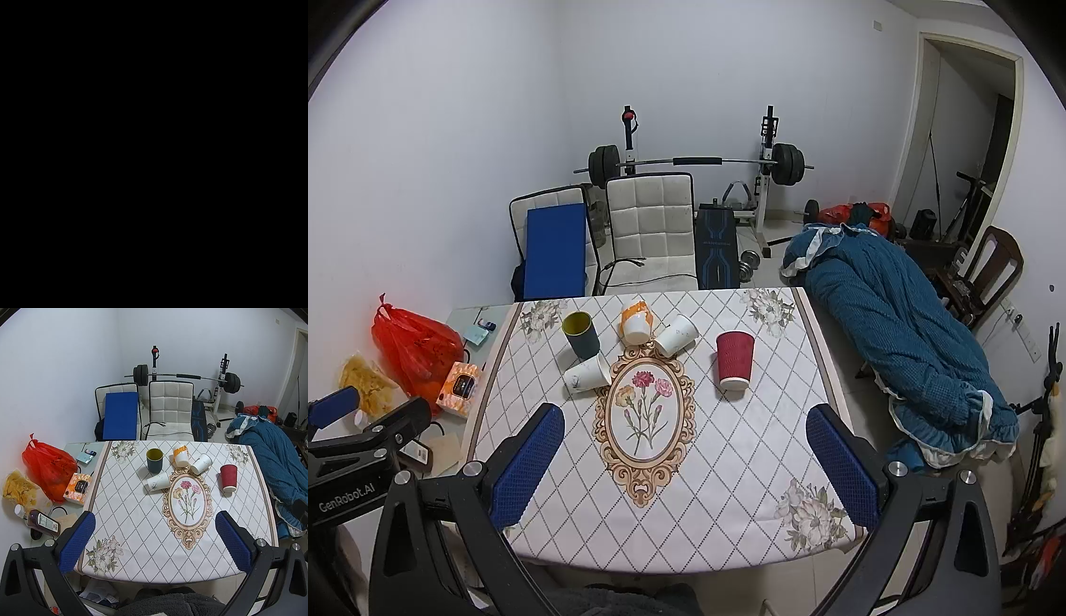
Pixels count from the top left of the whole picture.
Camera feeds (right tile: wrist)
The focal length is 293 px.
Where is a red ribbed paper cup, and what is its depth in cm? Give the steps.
Pixel: (735, 360)
Edge pixels: (735, 330), (735, 391)
Size in pixels = 391 - 330 = 61 px
Real size ~ 13.0 cm
Distance = focal length * real size / size in pixels = 293 * 13.0 / 61 = 62.4 cm
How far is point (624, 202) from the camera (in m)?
1.25
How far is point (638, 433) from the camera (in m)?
0.56
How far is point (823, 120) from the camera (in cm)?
174.2
